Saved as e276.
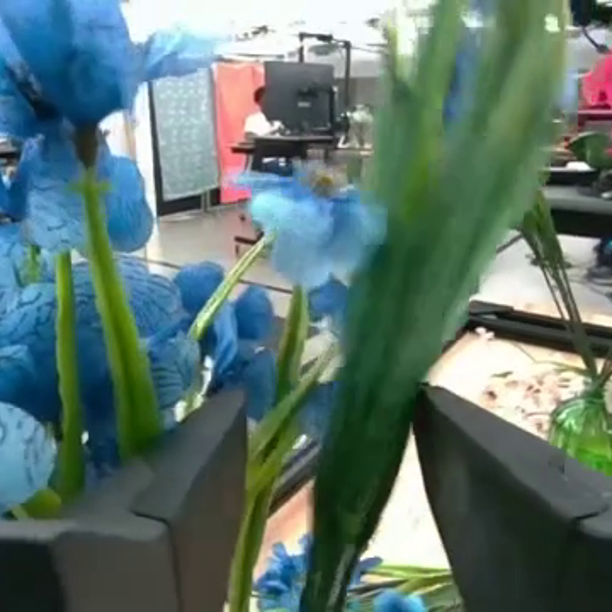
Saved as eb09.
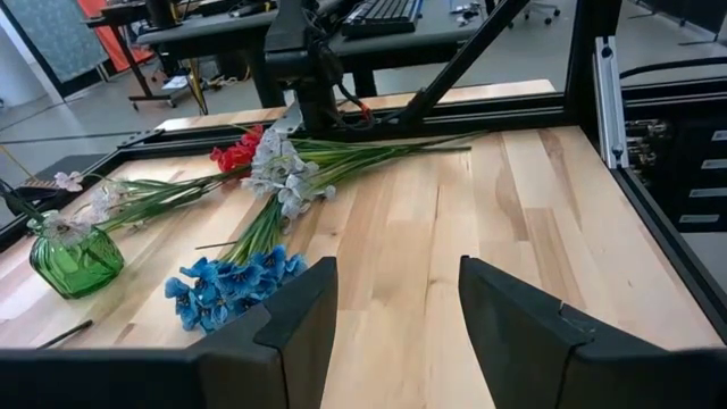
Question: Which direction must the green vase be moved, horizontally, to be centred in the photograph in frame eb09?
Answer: right

